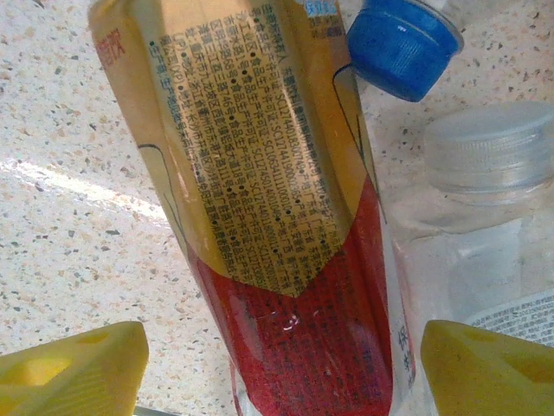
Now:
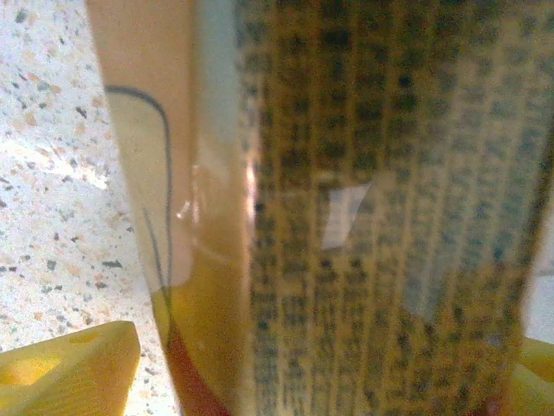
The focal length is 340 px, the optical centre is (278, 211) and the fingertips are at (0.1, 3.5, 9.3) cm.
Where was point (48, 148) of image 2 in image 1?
[71, 151]
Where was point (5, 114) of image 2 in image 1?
[46, 130]
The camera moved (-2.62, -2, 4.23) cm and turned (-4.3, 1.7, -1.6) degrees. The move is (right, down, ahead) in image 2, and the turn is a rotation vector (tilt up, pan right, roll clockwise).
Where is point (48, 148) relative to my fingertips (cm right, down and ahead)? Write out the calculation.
Match in image 1: (71, 151)
Lens distortion: small
Corrected for the turn = (71, 151) rotated by (4.3, -1.7, 1.6) degrees = (55, 117)
Disparity in y = 117 - 148 = -31 px
Pixels from centre = 117 - 211 = -94 px
Depth = (focal length * move down - pixels from centre * move ahead) / disparity = (340 * (-2) - (-94) * 4.23) / (-31) = (-680 - (-397.62)) / (-31) = -282.38 / (-31) = 9.1 cm
Right of the camera = (x - centre x) * depth / focal length = (48 - 278) * 9.1 / 340 = -6.2 cm
Down from the camera = (y - centre y) * depth / focal length = (148 - 211) * 9.1 / 340 = -1.7 cm
From the fingertips = (right, down, depth) - fingertips = (-6.2, -1.7, 9.1) - (0.1, 3.5, 9.3) = (-6.3, -5.2, -0.2) cm
Between the fingers? no
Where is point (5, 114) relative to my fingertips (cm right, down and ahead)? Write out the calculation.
Match in image 1: (46, 130)
Lens distortion: small
Corrected for the turn = (46, 130) rotated by (4.3, -1.7, 1.6) degrees = (28, 93)
Disparity in x = 28 - 5 = 23 px
Pixels from centre = 28 - 278 = -250 px
Depth = (focal length * move right - pixels from centre * move ahead) / disparity = (340 * (-2.62) - (-250) * 4.23) / 23 = (-890.8 - (-1057.5)) / 23 = 166.7 / 23 = 7.2 cm
Right of the camera = (x - centre x) * depth / focal length = (5 - 278) * 7.2 / 340 = -5.8 cm
Down from the camera = (y - centre y) * depth / focal length = (114 - 211) * 7.2 / 340 = -2.1 cm
From the fingertips = (right, down, depth) - fingertips = (-5.8, -2.1, 7.2) - (0.1, 3.5, 9.3) = (-5.9, -5.6, -2.1) cm
Between the fingers? no
